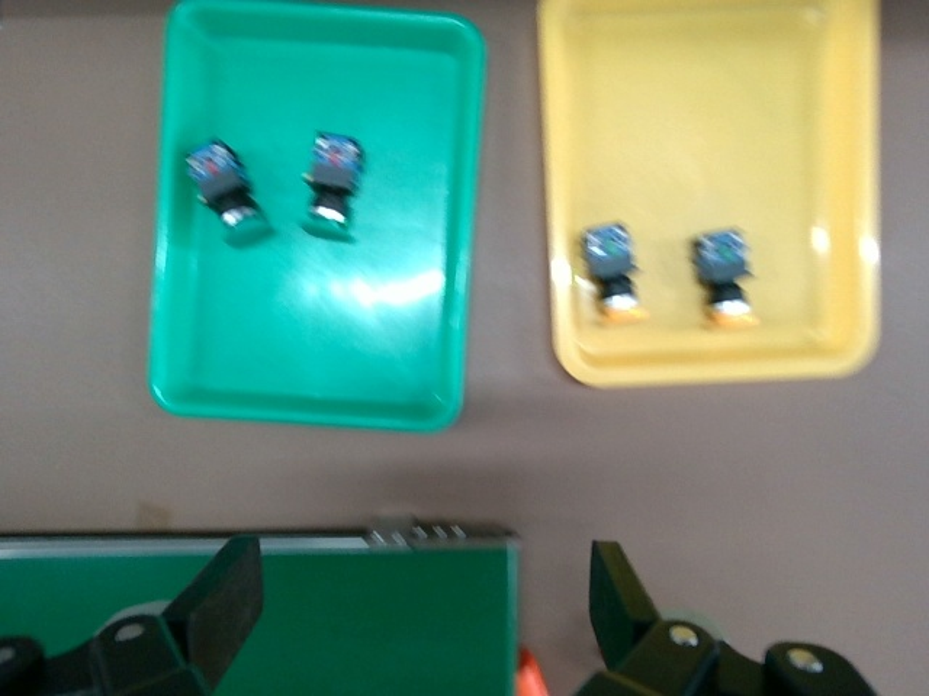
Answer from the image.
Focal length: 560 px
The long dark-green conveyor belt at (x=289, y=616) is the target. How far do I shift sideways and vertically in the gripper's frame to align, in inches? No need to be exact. Left 5 inches, down 7 inches
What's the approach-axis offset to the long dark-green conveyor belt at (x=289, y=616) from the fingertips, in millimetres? 233 millimetres
